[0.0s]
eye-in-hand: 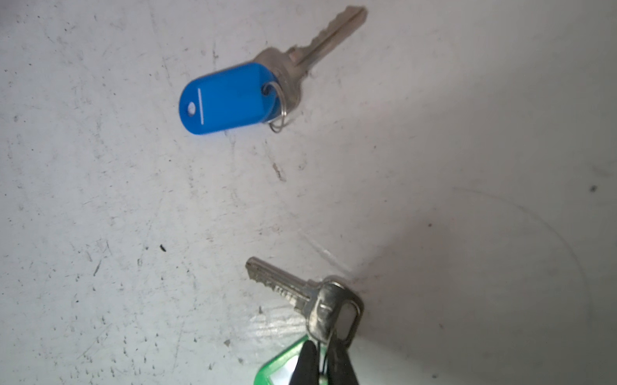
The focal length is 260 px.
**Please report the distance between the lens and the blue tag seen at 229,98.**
It's about 11.0 cm away.

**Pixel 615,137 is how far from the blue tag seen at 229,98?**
Estimated: 12.9 cm.

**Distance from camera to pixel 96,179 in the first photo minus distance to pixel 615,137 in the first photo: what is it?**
Pixel 96,179 in the first photo is farther by 7.3 cm.

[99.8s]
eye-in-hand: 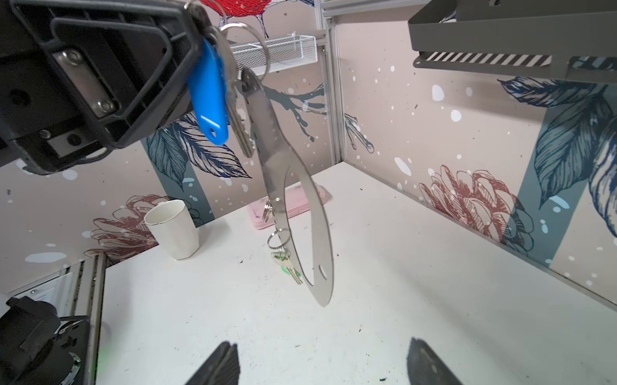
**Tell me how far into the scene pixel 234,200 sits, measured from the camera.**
I'd estimate 82.5 cm.

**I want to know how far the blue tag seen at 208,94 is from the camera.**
12.4 cm from the camera.

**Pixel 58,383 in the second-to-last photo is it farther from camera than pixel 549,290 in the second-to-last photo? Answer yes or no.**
Yes.

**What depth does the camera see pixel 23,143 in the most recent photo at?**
It's roughly 13.0 cm from the lens.

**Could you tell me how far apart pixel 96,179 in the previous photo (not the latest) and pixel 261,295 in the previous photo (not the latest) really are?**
Straight line: 10.8 cm.

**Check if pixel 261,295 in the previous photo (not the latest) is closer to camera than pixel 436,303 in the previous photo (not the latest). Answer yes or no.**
No.

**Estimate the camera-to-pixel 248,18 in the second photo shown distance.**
Maybe 66.7 cm.

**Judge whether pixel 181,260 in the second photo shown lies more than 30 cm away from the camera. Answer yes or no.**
Yes.

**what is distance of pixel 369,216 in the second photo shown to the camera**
About 64.0 cm.

